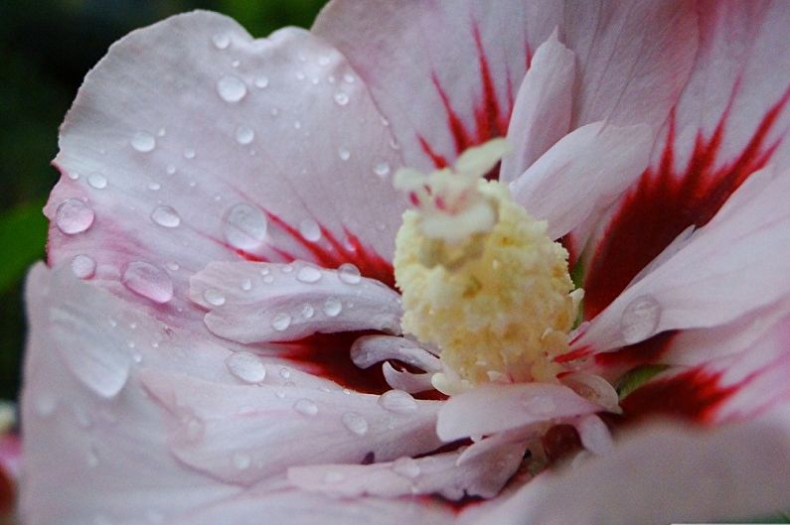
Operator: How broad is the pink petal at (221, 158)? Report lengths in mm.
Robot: 33 millimetres.
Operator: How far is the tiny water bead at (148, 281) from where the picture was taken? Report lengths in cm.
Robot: 15.7 centimetres.
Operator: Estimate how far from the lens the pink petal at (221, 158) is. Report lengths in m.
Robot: 0.163 metres.
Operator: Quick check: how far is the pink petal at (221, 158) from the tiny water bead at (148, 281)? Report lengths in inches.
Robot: 0.6 inches.
